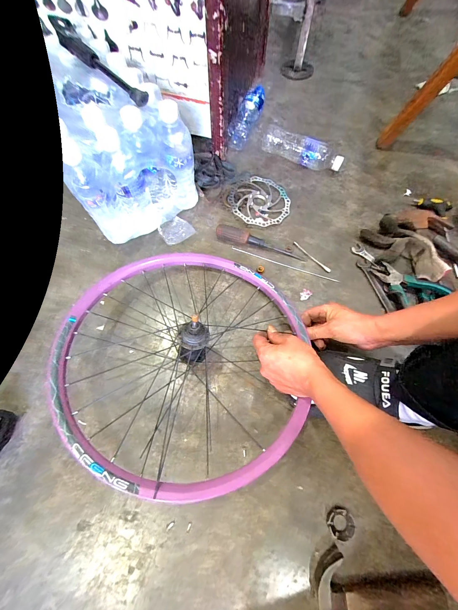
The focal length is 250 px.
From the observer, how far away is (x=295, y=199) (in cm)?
63.8

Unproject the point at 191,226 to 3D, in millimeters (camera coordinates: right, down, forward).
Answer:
(-89, -185, 589)

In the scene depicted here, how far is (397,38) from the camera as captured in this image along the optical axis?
955mm

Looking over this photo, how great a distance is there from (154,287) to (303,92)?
2.675 ft

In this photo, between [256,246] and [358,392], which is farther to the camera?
[256,246]

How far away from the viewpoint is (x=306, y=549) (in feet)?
1.251

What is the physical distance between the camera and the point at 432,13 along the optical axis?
929 millimetres

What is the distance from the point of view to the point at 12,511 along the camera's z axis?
0.388 m

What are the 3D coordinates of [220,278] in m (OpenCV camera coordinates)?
(-0.018, -0.058, 0.553)

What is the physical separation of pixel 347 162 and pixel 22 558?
40.35 inches

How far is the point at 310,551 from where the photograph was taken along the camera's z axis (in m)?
0.380

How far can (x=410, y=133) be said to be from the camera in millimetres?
739

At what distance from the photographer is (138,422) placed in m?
0.438

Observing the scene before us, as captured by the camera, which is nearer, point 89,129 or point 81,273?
point 89,129

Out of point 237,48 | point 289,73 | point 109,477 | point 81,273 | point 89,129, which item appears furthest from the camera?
point 289,73

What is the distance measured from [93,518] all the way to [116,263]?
45.8cm

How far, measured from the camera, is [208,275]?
55.3 cm

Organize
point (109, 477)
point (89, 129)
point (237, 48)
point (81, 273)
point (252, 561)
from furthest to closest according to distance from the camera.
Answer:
point (237, 48)
point (81, 273)
point (89, 129)
point (252, 561)
point (109, 477)

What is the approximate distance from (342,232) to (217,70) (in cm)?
42.4

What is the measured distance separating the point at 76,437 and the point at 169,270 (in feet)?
1.112

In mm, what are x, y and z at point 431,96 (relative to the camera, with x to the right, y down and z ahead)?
(481, -496, 596)

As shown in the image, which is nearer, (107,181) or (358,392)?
(358,392)

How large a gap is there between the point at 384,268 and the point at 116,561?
0.712 metres
